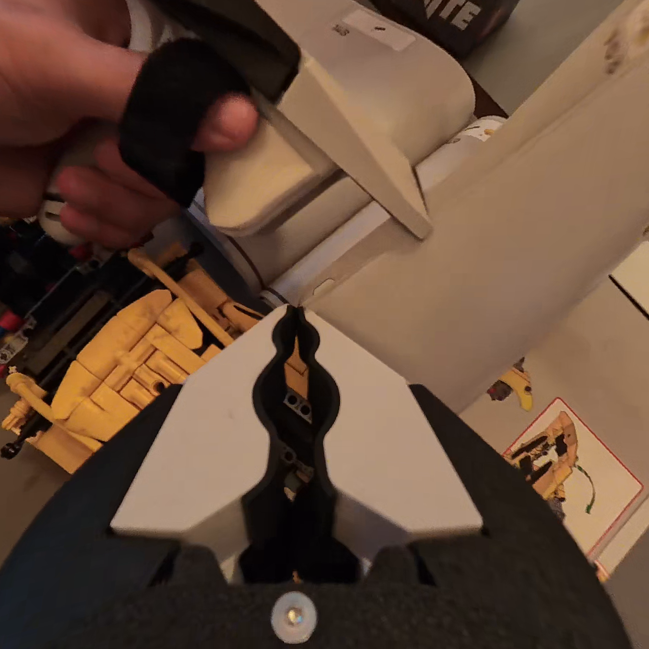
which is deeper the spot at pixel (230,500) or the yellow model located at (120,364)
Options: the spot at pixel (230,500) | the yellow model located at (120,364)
the yellow model located at (120,364)
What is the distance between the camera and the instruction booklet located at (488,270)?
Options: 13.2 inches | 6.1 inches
6.1 inches
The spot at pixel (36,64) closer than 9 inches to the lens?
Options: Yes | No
Yes
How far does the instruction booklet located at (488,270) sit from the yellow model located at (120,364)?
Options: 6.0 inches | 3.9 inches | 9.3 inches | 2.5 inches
6.0 inches
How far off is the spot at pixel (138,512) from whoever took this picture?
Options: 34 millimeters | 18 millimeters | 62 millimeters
62 millimeters
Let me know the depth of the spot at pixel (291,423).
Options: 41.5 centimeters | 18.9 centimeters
18.9 centimeters
